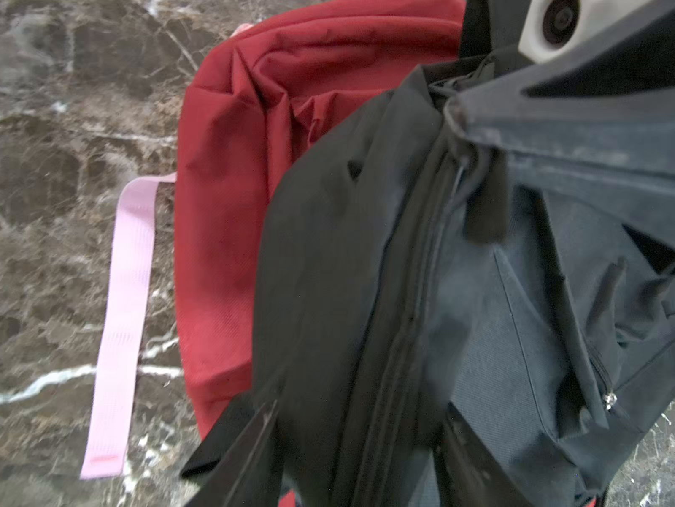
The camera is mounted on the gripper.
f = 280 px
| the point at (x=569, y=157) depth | 62 mm. |
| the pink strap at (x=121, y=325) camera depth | 237 mm. |
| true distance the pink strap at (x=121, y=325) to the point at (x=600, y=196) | 298 mm. |
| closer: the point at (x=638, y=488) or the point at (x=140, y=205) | The point at (x=140, y=205). |
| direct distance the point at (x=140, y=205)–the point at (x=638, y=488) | 629 mm. |
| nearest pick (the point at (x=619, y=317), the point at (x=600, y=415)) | The point at (x=600, y=415). |
